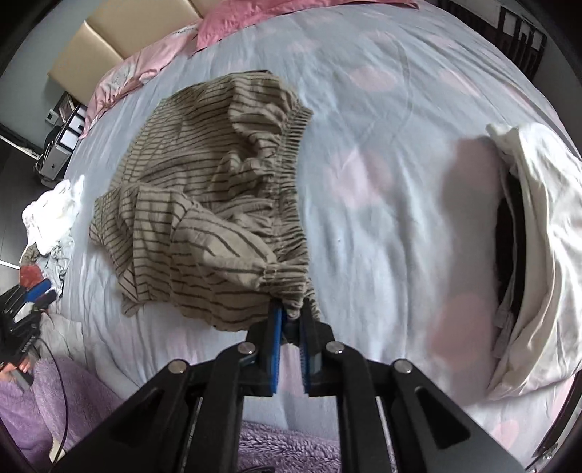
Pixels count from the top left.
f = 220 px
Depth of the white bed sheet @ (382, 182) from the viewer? The depth is 0.193 metres.
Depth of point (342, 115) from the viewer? The depth is 0.226 metres.
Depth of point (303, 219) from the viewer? The depth is 0.207 metres.
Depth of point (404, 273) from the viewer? The depth is 0.169 metres.
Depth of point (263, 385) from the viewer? The depth is 0.064 metres.
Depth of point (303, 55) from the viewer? The depth is 0.283 metres.
